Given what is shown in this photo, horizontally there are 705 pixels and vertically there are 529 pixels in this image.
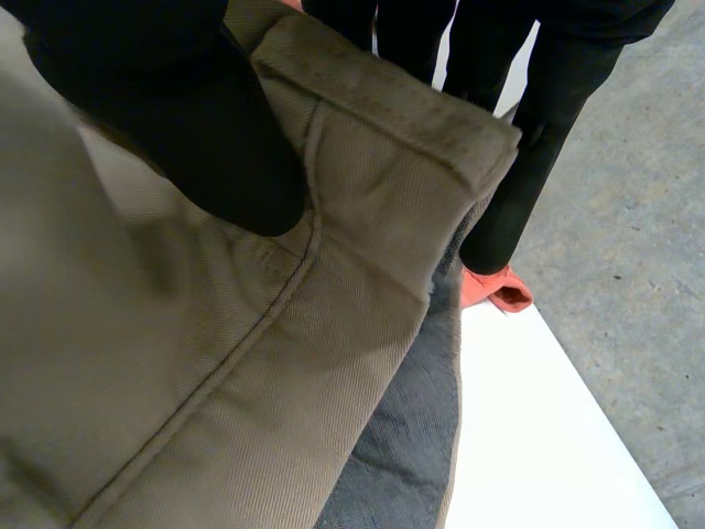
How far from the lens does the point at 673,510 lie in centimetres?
39.9

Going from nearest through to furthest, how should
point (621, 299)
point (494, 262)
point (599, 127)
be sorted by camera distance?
point (494, 262) → point (621, 299) → point (599, 127)

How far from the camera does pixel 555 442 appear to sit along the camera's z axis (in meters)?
0.29

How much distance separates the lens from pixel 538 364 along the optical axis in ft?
1.26

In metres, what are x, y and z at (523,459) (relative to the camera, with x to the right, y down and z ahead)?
(0.095, 0.107, 0.234)

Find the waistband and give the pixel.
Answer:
(386, 120)

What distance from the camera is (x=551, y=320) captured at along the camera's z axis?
554 millimetres

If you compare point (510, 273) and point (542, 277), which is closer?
point (510, 273)

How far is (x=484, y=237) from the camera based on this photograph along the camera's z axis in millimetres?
129

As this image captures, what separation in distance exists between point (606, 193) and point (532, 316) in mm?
208

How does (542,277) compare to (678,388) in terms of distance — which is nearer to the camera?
(678,388)

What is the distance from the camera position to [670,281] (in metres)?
0.48

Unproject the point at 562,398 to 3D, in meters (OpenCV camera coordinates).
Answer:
(0.185, 0.119, 0.372)

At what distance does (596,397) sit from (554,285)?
0.15 meters

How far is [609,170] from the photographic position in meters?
0.58

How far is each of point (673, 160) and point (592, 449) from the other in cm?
38.7

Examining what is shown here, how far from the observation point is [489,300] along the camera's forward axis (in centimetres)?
39.0

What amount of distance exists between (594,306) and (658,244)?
100mm
